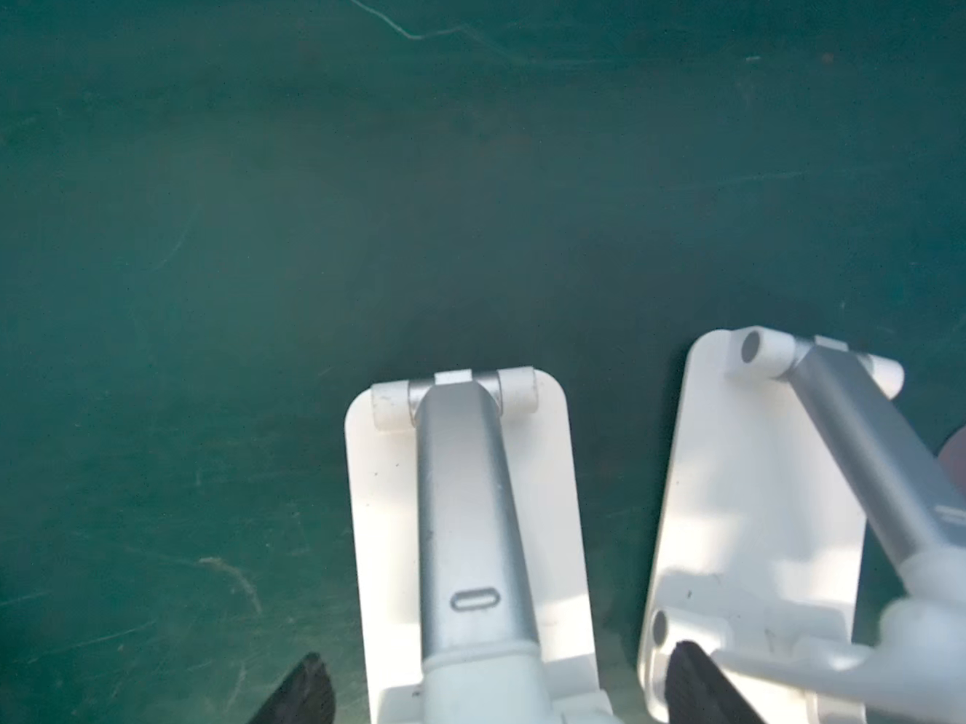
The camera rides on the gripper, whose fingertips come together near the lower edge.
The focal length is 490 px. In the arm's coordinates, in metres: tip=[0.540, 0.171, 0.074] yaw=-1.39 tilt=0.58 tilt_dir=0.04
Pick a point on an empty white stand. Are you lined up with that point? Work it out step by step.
Empty white stand: pixel (465, 523)
Going straight down, the gripper lands at: (486, 693)
Error right in the picture ≈ -0.005 m
Error up in the picture ≈ 0.030 m
Picture right, in the arm's axes = (cos(yaw), sin(yaw)) = (cos(-1.39), sin(-1.39)) = (0.180, -0.984)
Picture up, in the arm's axes = (-sin(yaw), cos(yaw)) = (0.984, 0.180)
Move = error right · picture right + error up · picture up = -0.005 · (0.180, -0.984) + 0.030 · (0.984, 0.180) = (0.029, 0.010) m
Target = tip + move = (0.540, 0.171) + (0.029, 0.010) = (0.569, 0.181) m
Length of the move = √(0.029² + 0.010²) = 0.031 m
Lined up (within 0.02 m)? 0.031 ≥ 0.02, so no
